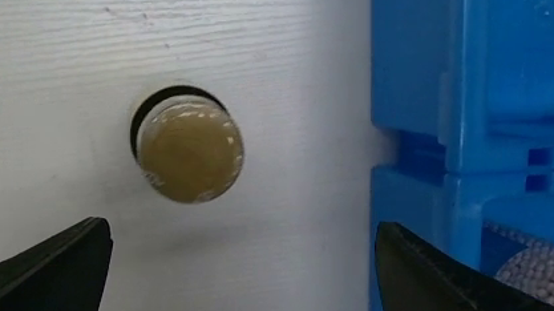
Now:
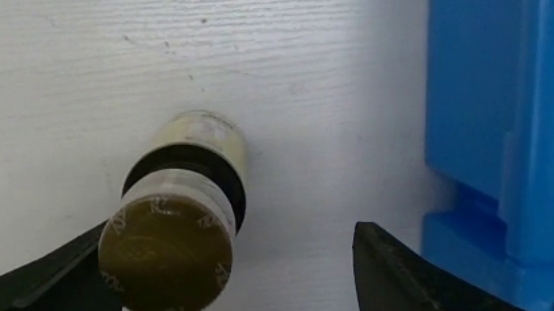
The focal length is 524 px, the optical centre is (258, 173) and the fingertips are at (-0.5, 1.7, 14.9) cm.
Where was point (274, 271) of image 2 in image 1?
[237, 248]
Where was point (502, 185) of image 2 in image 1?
[440, 116]
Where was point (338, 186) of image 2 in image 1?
[298, 146]
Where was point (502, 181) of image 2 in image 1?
[440, 113]
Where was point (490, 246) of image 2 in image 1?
[431, 176]
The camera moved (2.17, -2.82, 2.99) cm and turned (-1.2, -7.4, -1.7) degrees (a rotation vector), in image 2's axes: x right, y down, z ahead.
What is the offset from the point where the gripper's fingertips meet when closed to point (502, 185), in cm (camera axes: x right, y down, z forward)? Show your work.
Same point in image 1: (440, 116)
Lens distortion: small
With the camera's turn undone = (440, 116) rotated by (1.2, 7.4, 1.7) degrees = (522, 108)
Shift in y = 108 - 185 = -77 px
Pixels from centre = 108 - 173 = -65 px
Depth = (focal length * move down - pixels from centre * move ahead) / shift = (524 * (-2.82) - (-65) * 2.99) / (-77) = (-1477.68 - (-194.35)) / (-77) = -1283.33 / (-77) = 16.7 cm
Right of the camera = (x - centre x) * depth / focal length = (502 - 258) * 16.7 / 524 = 7.8 cm
Down from the camera = (y - centre y) * depth / focal length = (185 - 173) * 16.7 / 524 = 0.4 cm
Offset = (right, down, depth) - fingertips = (7.8, 0.4, 16.7) - (-0.5, 1.7, 14.9) = (8.3, -1.3, 1.8) cm
If I closed now, would that point be between the fingertips? no
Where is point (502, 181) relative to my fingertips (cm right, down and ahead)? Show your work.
Same point in image 1: (440, 113)
Lens distortion: small
With the camera's turn undone = (440, 113) rotated by (1.2, 7.4, 1.7) degrees = (522, 105)
Shift in y = 105 - 181 = -76 px
Pixels from centre = 105 - 173 = -68 px
Depth = (focal length * move down - pixels from centre * move ahead) / shift = (524 * (-2.82) - (-68) * 2.99) / (-76) = (-1477.68 - (-203.32)) / (-76) = -1274.36 / (-76) = 16.8 cm
Right of the camera = (x - centre x) * depth / focal length = (502 - 258) * 16.8 / 524 = 7.8 cm
Down from the camera = (y - centre y) * depth / focal length = (181 - 173) * 16.8 / 524 = 0.3 cm
Offset = (right, down, depth) - fingertips = (7.8, 0.3, 16.8) - (-0.5, 1.7, 14.9) = (8.3, -1.4, 1.9) cm
If I closed now, would that point be between the fingertips? no
